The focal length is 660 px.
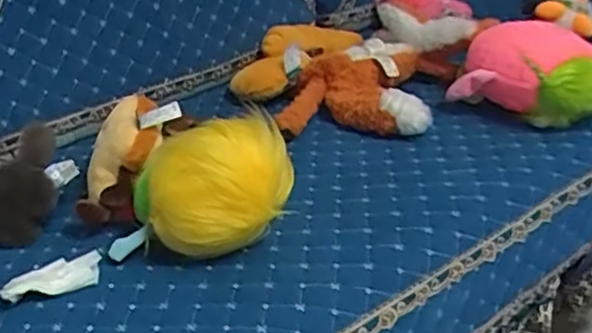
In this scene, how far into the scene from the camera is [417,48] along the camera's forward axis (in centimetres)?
105.4

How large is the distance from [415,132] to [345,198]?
0.171m

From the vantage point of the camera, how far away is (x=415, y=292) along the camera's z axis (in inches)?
26.76

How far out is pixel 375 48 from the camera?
3.295ft

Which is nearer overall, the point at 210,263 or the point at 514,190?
the point at 210,263

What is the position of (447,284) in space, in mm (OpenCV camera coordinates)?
(160, 126, 707)

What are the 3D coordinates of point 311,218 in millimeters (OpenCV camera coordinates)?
(18, 60, 756)

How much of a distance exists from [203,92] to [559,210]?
1.817 feet

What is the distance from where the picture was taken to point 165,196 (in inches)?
26.13

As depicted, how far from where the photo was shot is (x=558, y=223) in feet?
2.661

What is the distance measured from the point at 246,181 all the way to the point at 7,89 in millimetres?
408

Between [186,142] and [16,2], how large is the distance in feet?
1.218

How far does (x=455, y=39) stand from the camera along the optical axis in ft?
3.535

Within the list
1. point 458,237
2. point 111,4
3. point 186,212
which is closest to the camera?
point 186,212

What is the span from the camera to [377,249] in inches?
27.70

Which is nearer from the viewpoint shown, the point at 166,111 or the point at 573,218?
the point at 166,111

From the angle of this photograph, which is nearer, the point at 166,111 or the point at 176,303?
the point at 176,303

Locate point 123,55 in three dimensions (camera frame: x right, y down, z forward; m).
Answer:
(-0.255, -0.164, 0.955)

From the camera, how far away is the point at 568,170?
2.810 feet

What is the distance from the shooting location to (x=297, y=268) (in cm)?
68.5

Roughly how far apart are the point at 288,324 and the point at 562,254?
0.389 metres

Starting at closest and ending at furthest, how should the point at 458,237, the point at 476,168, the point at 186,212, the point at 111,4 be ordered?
the point at 186,212 < the point at 458,237 < the point at 476,168 < the point at 111,4

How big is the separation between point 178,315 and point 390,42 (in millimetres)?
586
